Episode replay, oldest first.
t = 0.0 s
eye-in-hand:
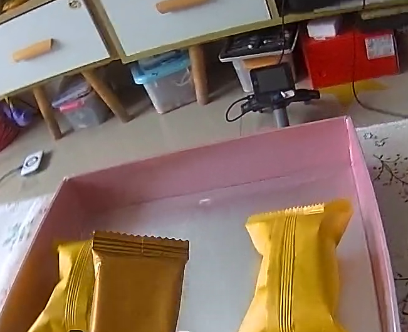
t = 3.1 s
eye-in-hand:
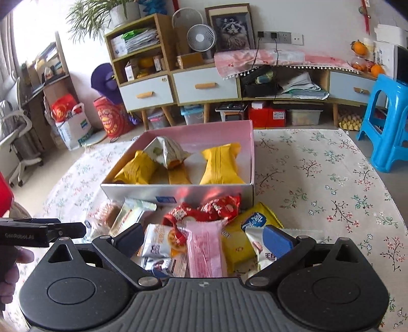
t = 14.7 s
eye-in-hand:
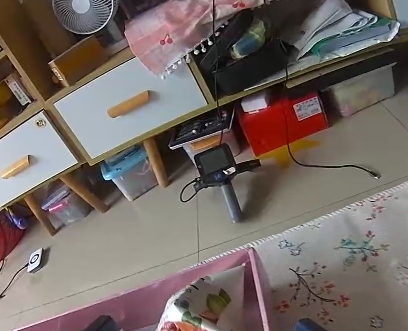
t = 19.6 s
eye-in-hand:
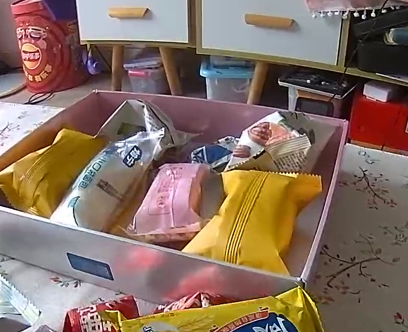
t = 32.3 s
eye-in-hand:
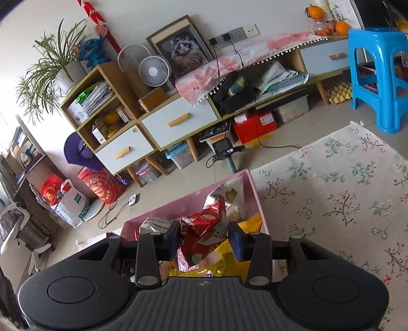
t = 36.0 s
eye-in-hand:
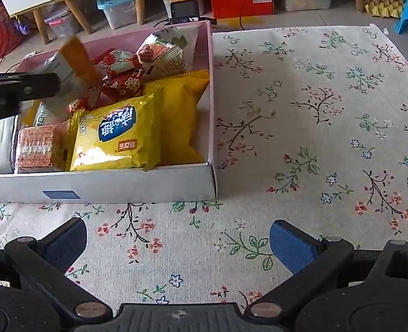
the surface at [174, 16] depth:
32.0in
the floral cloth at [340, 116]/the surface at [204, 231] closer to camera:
The surface at [204, 231]
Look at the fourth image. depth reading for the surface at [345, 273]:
10.2in
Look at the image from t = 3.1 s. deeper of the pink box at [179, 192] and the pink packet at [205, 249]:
The pink box
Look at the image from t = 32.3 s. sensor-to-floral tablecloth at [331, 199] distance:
8.4in
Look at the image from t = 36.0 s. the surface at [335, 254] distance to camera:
3.2in
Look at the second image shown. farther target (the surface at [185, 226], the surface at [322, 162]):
The surface at [322, 162]
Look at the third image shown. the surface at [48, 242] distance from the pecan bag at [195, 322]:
43.8in
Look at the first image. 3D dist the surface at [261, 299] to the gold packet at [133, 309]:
5.1in
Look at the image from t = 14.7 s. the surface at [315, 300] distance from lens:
9.8in
